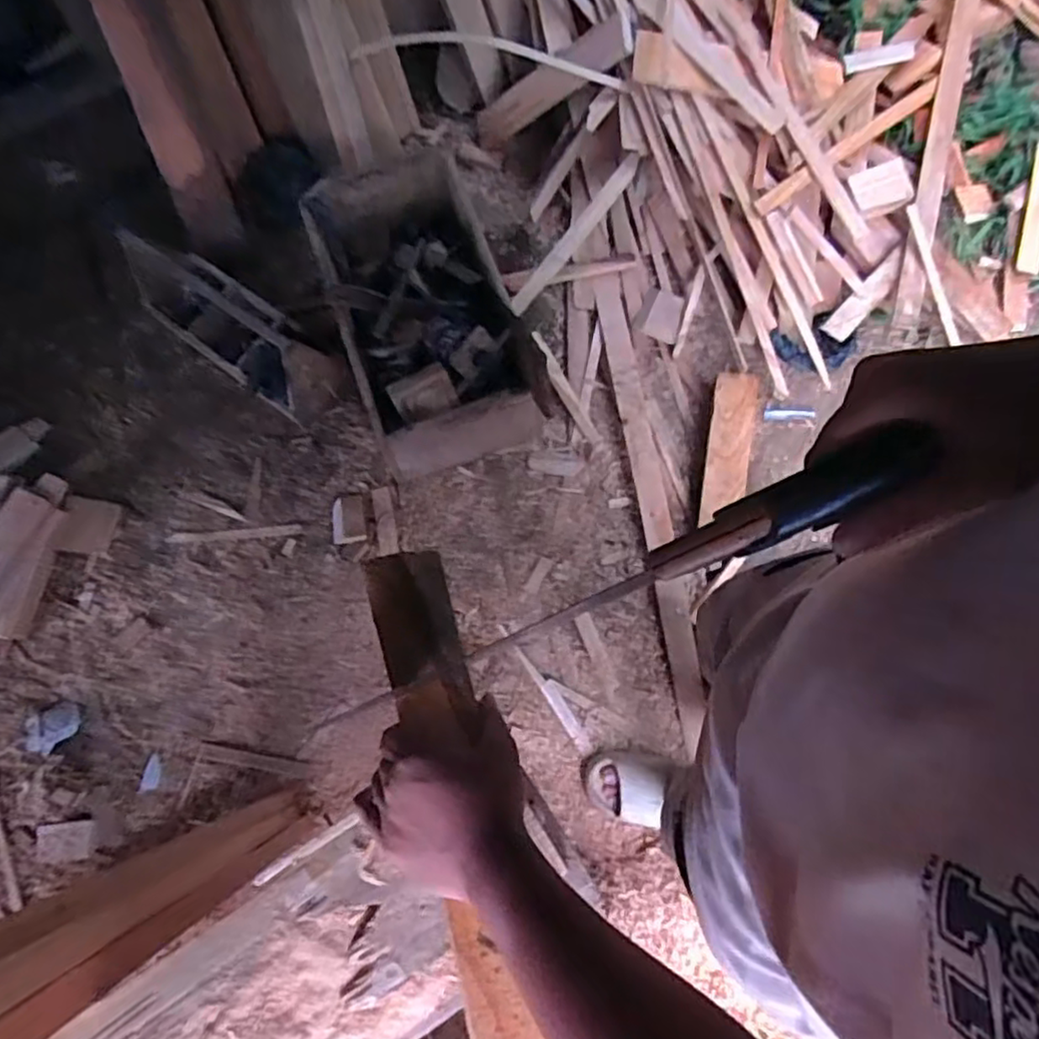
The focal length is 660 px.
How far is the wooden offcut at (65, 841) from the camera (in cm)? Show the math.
Opposite edges: (35, 841), (94, 841)
Actual size ≈ 10.6 cm
Apparent size = 94 - 35 = 59 px
Depth = focal length × actual size / apparent size = 660 × 10.6 / 59 = 118.6 cm
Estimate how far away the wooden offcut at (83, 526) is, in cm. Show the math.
Opposite edges: (59, 522), (115, 532)
Actual size ≈ 11.7 cm
Apparent size = √((115 - 59)² + (532 - 522)²) = 57 px
Depth = focal length × actual size / apparent size = 660 × 11.7 / 57 = 135.5 cm
